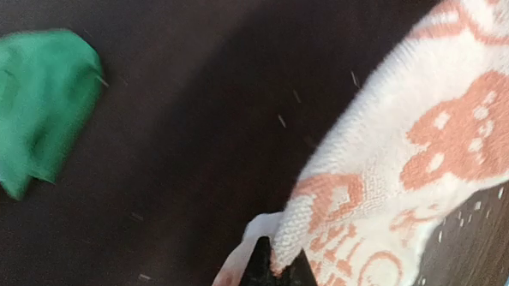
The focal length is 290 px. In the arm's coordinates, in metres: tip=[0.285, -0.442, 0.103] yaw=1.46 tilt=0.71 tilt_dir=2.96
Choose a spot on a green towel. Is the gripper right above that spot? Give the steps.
Green towel: at (48, 73)
Spot straight below the gripper: (269, 217)
Error right in the image ≈ -0.189 m
Error up in the image ≈ 0.100 m
Image right, in the arm's axes = (cos(yaw), sin(yaw)) = (cos(1.46), sin(1.46)) = (0.111, 0.994)
Image up, in the arm's axes = (-sin(yaw), cos(yaw)) = (-0.994, 0.111)
Move = error right * image right + error up * image up = -0.189 * (0.111, 0.994) + 0.100 * (-0.994, 0.111) = (-0.120, -0.177) m
Goal = tip + move = (0.285, -0.442) + (-0.120, -0.177) = (0.165, -0.619) m
Length of the move = sqrt((-0.120)^2 + (-0.177)^2) = 0.214 m
Lined up (within 0.02 m)? 0.214 >= 0.02, so no
